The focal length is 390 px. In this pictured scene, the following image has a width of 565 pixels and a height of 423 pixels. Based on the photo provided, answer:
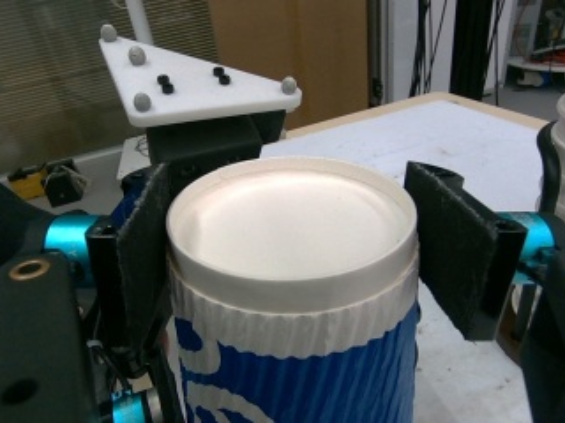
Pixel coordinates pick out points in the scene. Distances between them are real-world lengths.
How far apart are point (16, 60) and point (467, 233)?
2.397 metres

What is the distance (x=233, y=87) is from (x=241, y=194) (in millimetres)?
49

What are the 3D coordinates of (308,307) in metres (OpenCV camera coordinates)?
(0.005, 0.019, 0.075)

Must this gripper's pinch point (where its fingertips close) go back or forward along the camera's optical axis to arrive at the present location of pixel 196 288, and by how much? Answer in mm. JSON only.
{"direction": "back", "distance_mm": 32}

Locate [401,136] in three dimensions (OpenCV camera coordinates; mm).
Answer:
(167, -106, 552)

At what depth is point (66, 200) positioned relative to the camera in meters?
1.947

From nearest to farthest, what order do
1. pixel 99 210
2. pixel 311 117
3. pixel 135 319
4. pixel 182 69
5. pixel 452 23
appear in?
pixel 135 319
pixel 182 69
pixel 452 23
pixel 99 210
pixel 311 117

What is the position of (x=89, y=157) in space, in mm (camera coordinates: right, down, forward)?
(-1214, -338, 2331)

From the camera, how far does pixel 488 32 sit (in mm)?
1288

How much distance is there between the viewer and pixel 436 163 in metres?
0.469

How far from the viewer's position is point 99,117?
85.48 inches

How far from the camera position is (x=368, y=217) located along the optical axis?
0.320 feet

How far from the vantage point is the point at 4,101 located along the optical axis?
192.2 cm

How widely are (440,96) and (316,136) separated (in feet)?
0.927

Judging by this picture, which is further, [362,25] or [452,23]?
[362,25]

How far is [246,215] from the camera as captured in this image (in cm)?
10.0

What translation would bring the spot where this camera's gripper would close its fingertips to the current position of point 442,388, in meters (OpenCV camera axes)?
(0.092, 0.097, 0.117)

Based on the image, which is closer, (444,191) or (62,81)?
(444,191)

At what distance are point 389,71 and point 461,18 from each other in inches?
25.83

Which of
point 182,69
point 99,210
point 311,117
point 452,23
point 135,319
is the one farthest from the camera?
point 311,117

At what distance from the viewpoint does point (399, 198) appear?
0.101 metres

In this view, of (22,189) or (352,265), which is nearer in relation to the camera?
(352,265)

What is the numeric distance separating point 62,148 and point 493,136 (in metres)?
2.279

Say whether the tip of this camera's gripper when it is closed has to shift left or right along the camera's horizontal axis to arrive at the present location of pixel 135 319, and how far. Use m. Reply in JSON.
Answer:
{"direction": "left", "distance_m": 0.033}

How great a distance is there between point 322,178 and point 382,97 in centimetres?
207.3

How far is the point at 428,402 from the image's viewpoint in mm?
223

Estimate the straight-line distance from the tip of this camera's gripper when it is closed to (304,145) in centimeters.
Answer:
46.8
